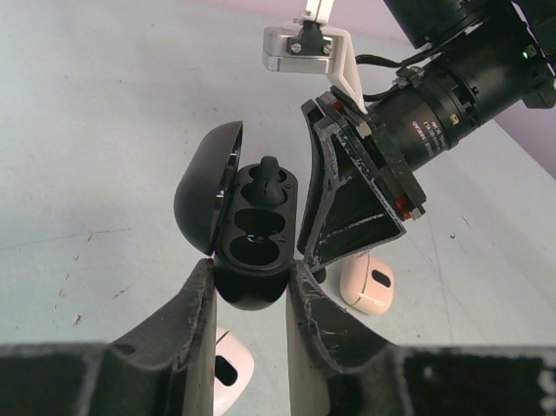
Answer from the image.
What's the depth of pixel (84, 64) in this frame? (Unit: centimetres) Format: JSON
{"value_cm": 41.2}
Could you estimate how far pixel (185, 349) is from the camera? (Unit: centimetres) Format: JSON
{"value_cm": 7.3}
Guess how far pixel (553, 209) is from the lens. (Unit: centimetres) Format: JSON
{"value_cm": 63.1}
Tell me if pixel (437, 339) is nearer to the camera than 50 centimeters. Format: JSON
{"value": true}
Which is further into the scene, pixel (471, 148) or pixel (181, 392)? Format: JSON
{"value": "pixel (471, 148)"}
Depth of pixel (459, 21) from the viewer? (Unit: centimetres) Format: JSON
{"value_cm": 26.5}
